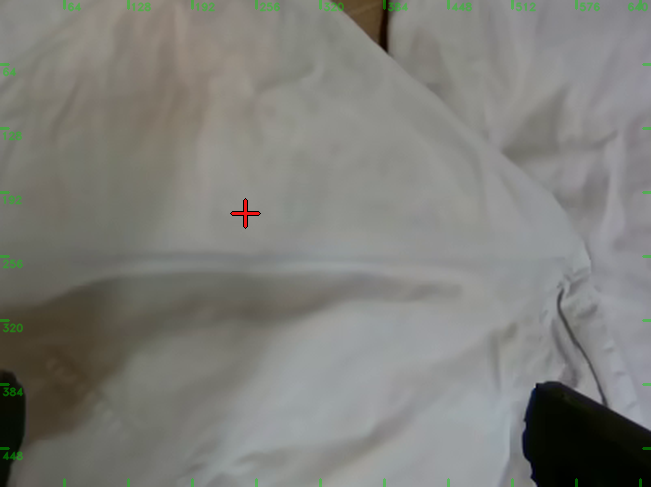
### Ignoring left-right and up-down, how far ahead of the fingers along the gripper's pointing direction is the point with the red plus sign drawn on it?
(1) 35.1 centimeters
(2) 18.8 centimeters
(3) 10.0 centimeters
2

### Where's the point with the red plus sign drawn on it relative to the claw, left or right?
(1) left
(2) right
1

